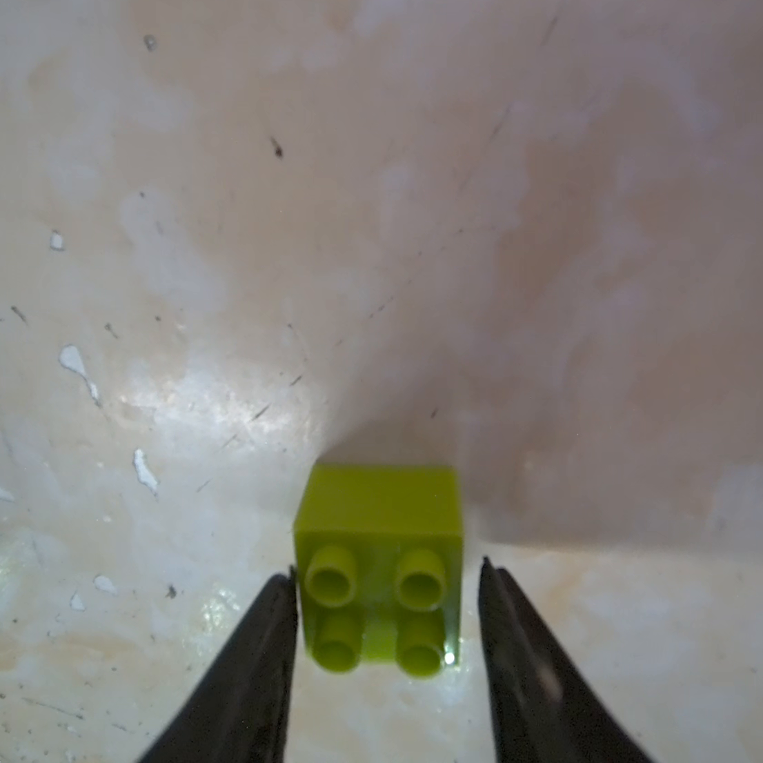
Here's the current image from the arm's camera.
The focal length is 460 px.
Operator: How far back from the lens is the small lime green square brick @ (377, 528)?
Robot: 8.5 cm.
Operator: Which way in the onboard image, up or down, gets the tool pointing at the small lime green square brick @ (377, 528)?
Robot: Up.
